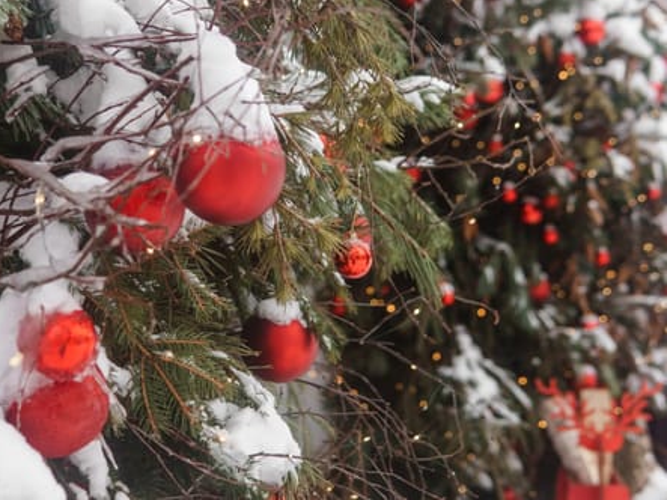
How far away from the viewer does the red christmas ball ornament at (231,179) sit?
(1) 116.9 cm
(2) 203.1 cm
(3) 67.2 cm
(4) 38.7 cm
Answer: 1
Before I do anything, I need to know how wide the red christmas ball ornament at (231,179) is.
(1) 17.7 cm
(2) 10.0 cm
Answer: 2
